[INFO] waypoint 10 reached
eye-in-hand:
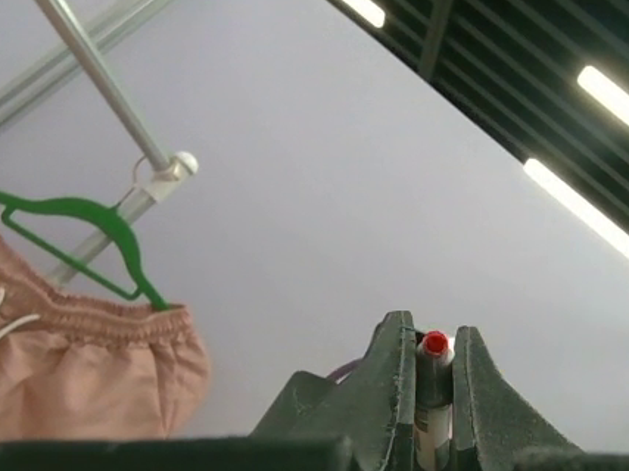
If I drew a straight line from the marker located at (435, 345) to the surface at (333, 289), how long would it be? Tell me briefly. Somewhere around 753 millimetres.
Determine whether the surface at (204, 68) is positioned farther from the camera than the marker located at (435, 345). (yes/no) yes
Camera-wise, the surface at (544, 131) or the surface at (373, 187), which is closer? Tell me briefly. The surface at (373, 187) is closer.
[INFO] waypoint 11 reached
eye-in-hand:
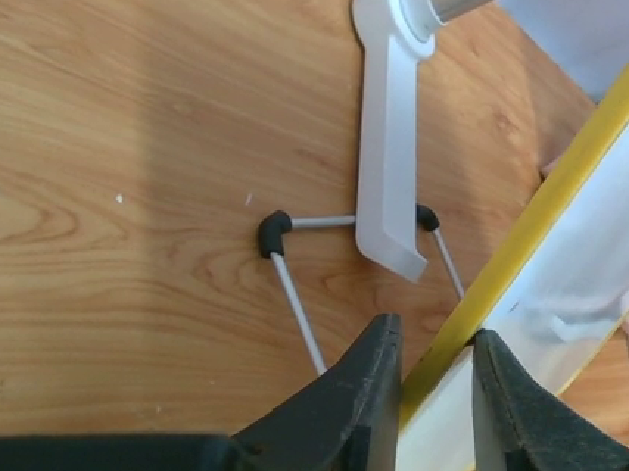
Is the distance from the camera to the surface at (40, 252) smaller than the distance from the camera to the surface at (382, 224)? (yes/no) yes
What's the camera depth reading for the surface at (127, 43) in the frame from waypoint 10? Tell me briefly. Roughly 1001 millimetres from the viewpoint.
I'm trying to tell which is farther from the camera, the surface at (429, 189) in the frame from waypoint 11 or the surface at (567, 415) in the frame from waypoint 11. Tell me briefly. The more distant is the surface at (429, 189) in the frame from waypoint 11.
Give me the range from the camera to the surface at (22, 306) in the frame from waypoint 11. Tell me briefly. It's 214 millimetres away.
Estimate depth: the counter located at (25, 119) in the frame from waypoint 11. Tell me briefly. It's roughly 232 millimetres from the lens.
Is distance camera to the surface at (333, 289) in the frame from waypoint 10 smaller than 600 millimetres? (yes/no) no
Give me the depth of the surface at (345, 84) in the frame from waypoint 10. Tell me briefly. It's roughly 973 millimetres from the lens.
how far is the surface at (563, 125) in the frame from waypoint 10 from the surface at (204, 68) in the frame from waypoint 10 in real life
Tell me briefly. About 2602 millimetres.
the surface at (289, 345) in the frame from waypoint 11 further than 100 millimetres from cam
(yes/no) yes
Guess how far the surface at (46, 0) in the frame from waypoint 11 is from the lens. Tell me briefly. The surface at (46, 0) in the frame from waypoint 11 sits about 251 millimetres away.
